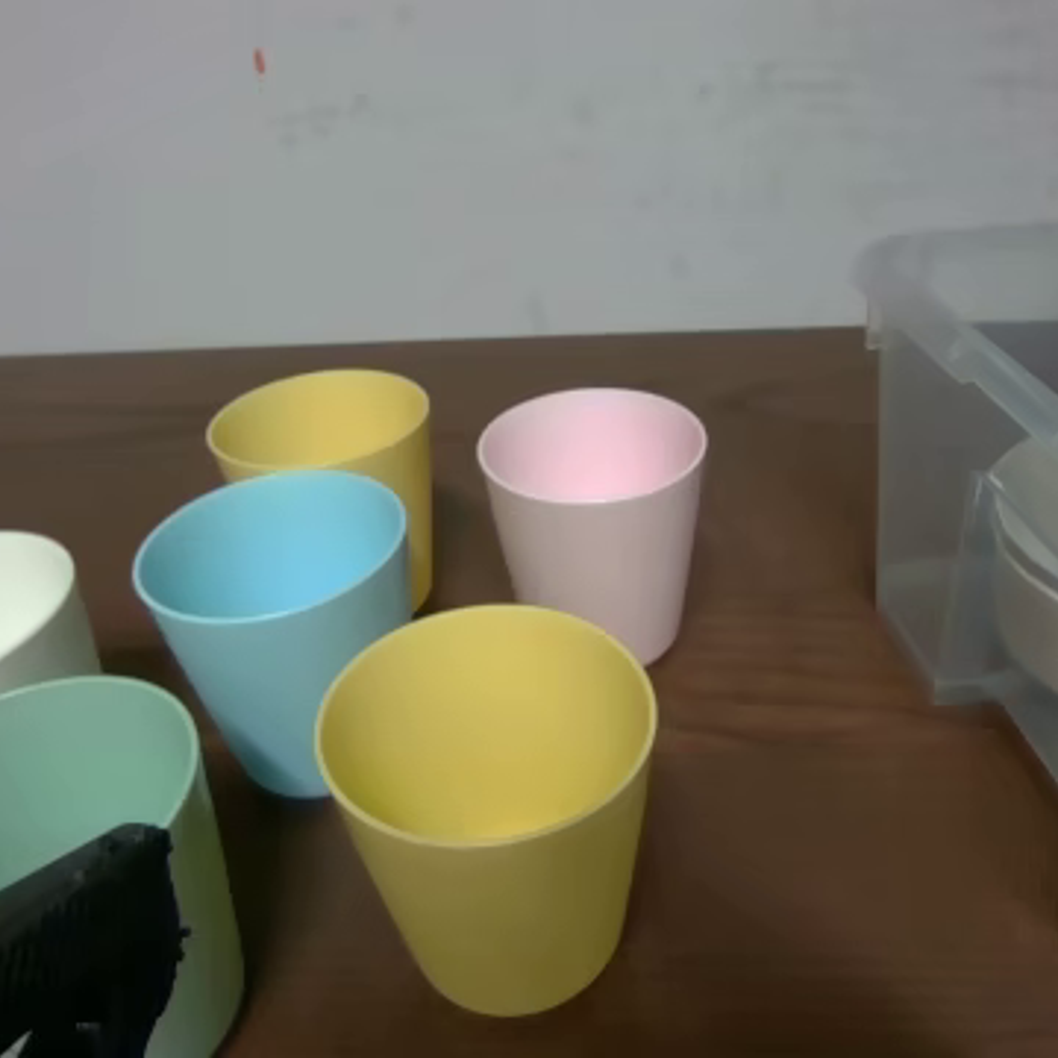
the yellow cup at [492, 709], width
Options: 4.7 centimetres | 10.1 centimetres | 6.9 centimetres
6.9 centimetres
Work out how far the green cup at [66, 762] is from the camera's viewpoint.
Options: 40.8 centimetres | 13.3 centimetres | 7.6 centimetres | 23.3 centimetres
23.3 centimetres
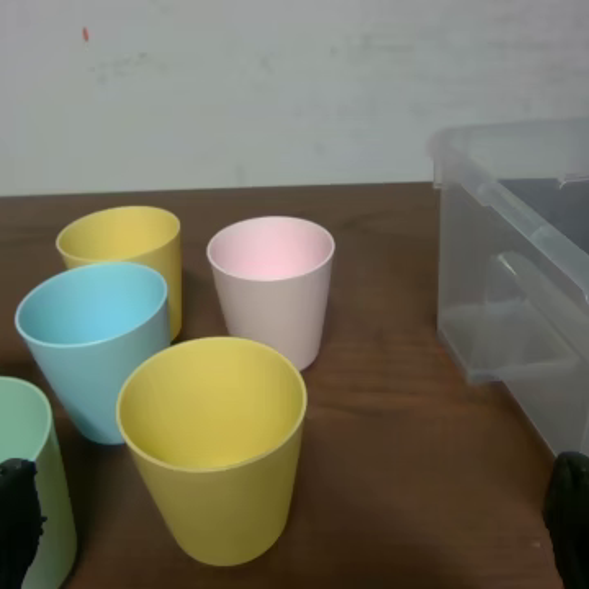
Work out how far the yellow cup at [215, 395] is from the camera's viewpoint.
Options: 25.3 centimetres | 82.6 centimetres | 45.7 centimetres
25.3 centimetres
